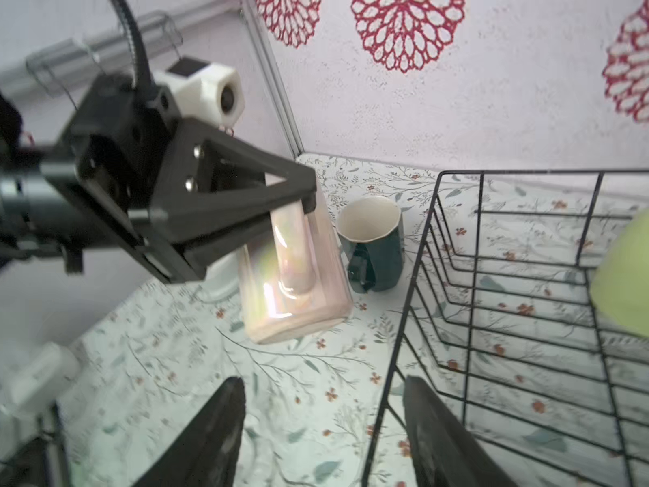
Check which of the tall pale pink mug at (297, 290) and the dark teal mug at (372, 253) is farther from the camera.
The dark teal mug.
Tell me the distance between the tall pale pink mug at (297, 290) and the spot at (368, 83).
21.5 inches.
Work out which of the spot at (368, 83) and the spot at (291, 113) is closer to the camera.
The spot at (368, 83).
